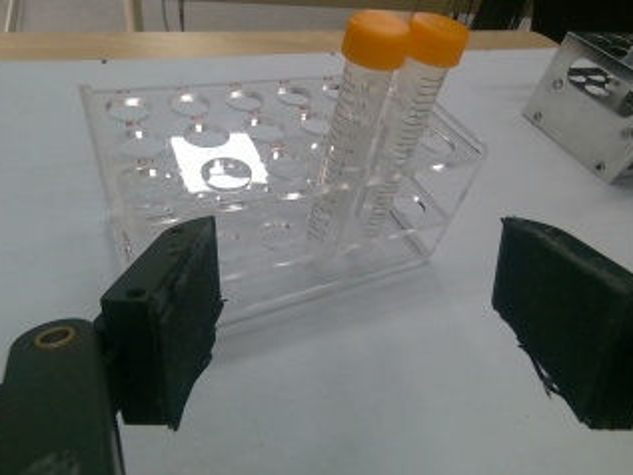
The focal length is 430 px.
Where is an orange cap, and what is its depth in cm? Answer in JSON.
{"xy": [376, 34], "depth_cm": 13.0}
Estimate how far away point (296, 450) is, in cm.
15.8
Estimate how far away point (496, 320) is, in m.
0.22
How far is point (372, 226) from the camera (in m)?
0.20
